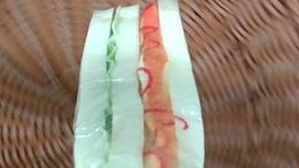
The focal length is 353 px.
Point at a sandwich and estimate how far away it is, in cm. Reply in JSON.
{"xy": [137, 137], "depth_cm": 12.6}
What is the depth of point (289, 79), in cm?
21.4
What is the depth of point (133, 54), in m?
0.149
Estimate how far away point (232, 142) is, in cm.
24.3
